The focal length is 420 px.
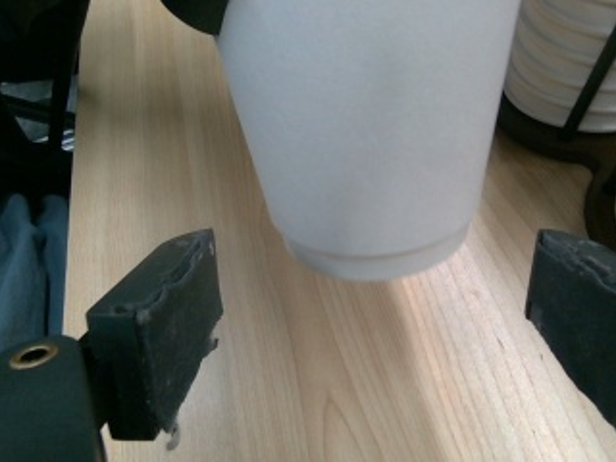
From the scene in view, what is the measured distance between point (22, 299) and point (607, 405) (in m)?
0.272

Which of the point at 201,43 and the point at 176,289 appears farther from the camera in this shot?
the point at 201,43

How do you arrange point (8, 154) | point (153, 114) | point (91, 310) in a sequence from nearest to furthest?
point (91, 310) → point (153, 114) → point (8, 154)

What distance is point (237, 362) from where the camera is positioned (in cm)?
20.1

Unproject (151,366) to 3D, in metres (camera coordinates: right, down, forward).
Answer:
(-0.025, 0.021, 0.068)

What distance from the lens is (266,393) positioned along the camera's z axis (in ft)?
0.628

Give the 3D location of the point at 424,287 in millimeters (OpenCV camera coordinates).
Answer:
(57, 28, 200)

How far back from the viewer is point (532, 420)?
0.534 ft

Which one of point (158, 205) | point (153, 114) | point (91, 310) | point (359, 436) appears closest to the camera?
point (91, 310)

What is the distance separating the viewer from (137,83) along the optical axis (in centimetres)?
32.4

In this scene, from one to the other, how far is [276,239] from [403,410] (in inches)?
4.24

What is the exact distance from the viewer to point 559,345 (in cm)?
8.2

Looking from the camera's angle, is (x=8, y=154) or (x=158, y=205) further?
(x=8, y=154)

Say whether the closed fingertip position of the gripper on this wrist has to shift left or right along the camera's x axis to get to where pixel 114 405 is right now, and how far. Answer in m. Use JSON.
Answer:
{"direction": "left", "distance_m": 0.049}

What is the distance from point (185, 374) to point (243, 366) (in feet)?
0.415

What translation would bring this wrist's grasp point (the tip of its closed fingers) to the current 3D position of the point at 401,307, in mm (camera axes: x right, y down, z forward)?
(28, 28, 86)

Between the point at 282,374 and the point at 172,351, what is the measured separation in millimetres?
129

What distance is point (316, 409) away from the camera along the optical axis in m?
0.183

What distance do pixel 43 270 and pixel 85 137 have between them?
0.096m

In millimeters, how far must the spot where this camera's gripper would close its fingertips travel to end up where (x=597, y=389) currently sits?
57

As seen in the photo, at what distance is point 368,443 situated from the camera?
172 millimetres

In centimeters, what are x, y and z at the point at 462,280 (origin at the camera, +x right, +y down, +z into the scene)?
(7.5, 2.4, 19.8)

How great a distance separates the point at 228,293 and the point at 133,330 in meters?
0.157

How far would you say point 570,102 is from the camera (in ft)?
0.641

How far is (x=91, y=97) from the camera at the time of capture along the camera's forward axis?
327 millimetres

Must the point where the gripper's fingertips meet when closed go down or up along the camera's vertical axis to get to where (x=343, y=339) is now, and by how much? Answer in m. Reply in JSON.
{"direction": "down", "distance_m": 0.043}

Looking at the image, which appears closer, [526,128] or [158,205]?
[526,128]
